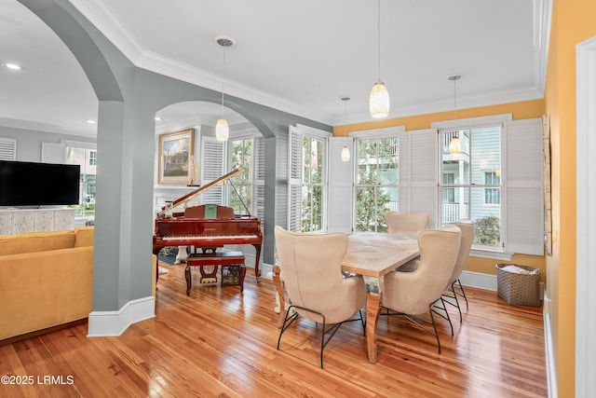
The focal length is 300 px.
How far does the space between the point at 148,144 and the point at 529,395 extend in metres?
3.68

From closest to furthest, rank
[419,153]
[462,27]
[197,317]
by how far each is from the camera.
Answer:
1. [462,27]
2. [197,317]
3. [419,153]

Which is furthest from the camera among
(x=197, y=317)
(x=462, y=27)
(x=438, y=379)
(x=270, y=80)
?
(x=270, y=80)

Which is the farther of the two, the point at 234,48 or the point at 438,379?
the point at 234,48

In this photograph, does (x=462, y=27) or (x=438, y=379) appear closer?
(x=438, y=379)

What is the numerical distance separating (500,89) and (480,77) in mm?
631

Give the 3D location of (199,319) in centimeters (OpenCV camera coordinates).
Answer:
(-100, 123, 309)

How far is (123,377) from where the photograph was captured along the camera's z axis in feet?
6.89

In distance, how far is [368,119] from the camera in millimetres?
5328

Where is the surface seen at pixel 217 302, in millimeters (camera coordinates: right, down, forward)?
(-952, 1221, 3580)

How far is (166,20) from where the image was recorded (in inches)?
97.7

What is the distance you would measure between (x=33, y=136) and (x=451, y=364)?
801cm

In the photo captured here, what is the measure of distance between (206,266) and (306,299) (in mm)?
2319

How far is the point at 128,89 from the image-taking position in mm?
2828

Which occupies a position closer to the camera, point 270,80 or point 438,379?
point 438,379

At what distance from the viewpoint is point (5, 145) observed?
582 cm

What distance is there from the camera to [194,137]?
5852mm

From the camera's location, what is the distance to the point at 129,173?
9.48 ft

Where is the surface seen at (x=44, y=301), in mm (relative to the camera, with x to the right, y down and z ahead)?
(-2226, 899, 2658)

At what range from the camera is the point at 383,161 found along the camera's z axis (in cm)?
522

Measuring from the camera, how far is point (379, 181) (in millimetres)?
5238

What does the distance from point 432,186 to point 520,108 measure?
149 cm

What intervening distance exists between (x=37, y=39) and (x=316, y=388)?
3861 mm
